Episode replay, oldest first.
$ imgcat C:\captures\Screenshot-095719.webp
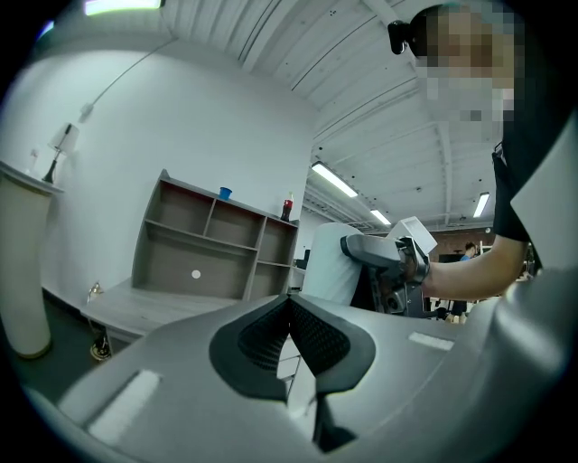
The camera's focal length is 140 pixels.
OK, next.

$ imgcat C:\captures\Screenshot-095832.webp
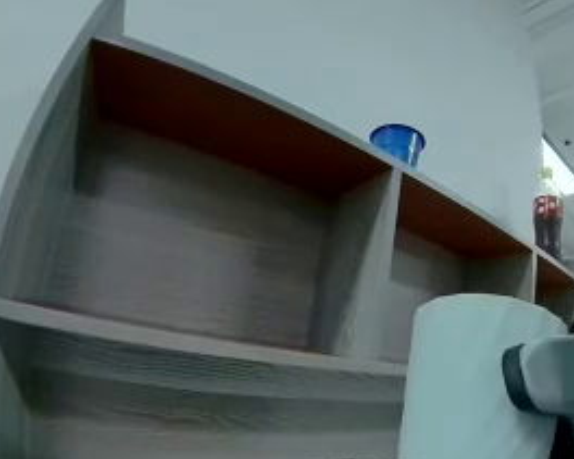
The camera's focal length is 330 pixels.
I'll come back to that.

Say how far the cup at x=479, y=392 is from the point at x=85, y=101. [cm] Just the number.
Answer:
37.5
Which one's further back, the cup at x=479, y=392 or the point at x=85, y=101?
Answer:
point at x=85, y=101
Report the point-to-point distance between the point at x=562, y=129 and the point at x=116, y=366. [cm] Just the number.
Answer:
307.2
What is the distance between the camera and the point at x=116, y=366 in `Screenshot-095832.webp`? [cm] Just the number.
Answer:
30.8
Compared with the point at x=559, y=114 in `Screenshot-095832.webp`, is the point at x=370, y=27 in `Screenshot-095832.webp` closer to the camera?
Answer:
Yes.
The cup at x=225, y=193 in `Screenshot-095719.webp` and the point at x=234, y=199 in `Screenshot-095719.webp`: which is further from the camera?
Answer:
point at x=234, y=199 in `Screenshot-095719.webp`
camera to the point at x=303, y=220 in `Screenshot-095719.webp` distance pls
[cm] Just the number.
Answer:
453.5
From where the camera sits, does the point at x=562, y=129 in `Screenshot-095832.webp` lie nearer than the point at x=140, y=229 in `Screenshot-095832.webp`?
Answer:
No.
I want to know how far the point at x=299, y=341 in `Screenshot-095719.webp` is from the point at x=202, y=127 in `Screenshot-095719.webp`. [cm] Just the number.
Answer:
120.2
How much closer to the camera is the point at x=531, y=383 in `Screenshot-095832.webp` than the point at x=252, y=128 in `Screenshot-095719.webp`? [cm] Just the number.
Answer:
86.0
